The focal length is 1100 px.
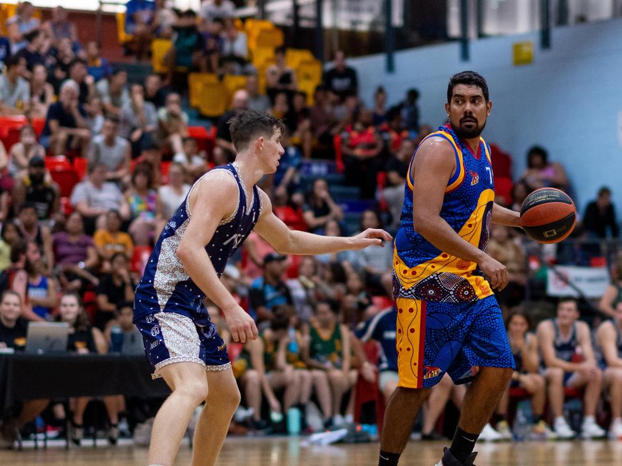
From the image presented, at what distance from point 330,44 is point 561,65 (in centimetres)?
473

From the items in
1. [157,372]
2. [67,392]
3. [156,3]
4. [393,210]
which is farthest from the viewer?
[156,3]

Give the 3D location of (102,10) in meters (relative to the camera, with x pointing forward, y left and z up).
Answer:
(20.33, 3.87, 4.14)

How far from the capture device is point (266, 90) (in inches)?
692

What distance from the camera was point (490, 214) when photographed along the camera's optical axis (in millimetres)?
5483

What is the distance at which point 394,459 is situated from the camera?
5.34 metres

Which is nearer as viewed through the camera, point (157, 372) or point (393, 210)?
point (157, 372)

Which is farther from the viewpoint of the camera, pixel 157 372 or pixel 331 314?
pixel 331 314

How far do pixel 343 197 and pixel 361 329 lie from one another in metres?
5.70

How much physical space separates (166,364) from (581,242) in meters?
10.3

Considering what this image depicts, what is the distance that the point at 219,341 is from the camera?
16.0ft

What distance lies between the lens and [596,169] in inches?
640

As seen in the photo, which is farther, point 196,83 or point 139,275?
point 196,83

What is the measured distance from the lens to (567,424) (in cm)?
1189

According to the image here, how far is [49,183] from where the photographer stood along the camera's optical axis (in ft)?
41.9

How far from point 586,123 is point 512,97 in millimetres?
1474

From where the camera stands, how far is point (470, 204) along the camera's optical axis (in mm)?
5331

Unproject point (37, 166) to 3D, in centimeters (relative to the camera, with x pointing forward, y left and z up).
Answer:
(1251, 311, 76)

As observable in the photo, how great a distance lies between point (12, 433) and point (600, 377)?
6.03m

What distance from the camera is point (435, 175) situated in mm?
5179

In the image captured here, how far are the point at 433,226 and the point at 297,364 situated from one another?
6782 mm

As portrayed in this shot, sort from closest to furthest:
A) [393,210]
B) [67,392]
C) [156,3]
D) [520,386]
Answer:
[67,392], [520,386], [393,210], [156,3]

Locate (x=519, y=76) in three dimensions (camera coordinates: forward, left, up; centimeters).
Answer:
(1732, -330, 247)
